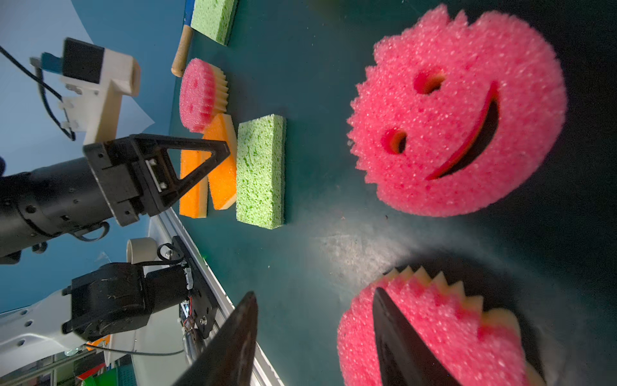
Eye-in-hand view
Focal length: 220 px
1. Suppose the camera faces due south. Is the green sponge at (x=260, y=161) on the west or east side of the pink smiley sponge at (x=472, y=339)?
East.
2. Reading the picture like a line of English text, which of the green sponge at (x=260, y=161) or the pink smiley sponge at (x=472, y=339) would you reach last?
The pink smiley sponge.
3. If you rotated this photo by 180 degrees, would the pink smiley sponge at (x=472, y=339) be the higher of the two, compared with the green sponge at (x=260, y=161)?
Yes.
